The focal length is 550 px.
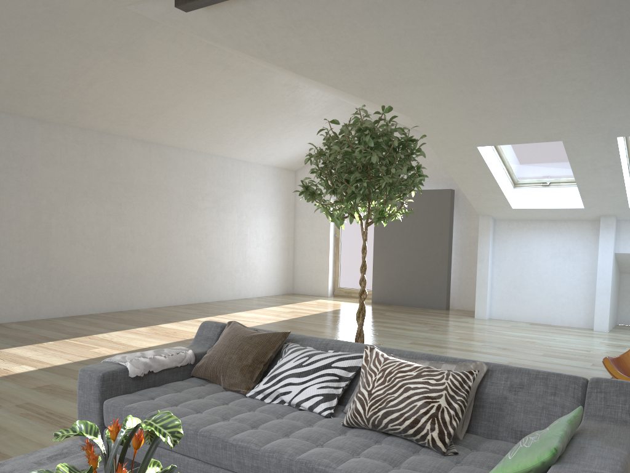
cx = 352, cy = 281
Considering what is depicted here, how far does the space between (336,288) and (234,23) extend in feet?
23.1

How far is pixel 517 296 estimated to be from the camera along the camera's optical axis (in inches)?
352

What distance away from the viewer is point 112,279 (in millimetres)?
8623

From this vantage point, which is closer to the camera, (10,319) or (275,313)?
(10,319)

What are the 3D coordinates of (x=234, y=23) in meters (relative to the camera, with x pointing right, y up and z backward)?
(-1.25, 2.73, -5.77)

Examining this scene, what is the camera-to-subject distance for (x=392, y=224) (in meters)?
10.7

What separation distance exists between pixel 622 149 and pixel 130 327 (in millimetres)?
6633

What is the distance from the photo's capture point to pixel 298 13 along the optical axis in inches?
213

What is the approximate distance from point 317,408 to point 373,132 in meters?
1.46

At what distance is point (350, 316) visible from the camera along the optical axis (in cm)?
891

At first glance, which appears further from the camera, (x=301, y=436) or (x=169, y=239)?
(x=169, y=239)

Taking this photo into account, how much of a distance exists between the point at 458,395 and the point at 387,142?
146cm

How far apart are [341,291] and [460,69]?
6.96m

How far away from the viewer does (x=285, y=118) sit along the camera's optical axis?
9626 mm

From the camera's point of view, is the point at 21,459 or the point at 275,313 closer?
the point at 21,459

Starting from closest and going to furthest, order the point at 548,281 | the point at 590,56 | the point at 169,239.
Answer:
the point at 590,56, the point at 548,281, the point at 169,239

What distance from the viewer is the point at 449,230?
10104mm

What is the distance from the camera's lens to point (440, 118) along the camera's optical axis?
6.60m

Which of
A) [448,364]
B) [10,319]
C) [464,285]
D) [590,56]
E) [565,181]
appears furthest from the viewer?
[464,285]

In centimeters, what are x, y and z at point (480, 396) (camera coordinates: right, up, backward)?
(57, -51, -245)

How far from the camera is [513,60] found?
5352mm

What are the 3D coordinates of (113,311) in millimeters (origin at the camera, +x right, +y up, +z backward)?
(-3799, -477, -8669)

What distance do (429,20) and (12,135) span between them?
5.68 meters
